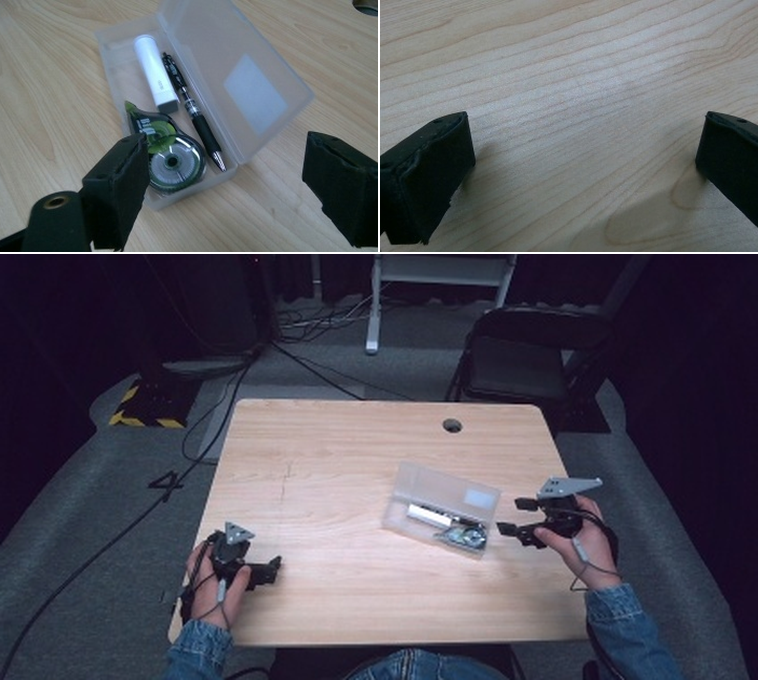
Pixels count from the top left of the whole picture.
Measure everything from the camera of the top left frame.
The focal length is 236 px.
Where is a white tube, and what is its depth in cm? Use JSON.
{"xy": [151, 69], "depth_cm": 22.2}
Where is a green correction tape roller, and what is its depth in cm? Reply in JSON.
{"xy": [165, 150], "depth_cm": 18.2}
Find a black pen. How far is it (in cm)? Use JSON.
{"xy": [193, 110], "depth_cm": 20.8}
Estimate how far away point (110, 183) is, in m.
0.07
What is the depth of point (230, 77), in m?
0.18
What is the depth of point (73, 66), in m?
0.26
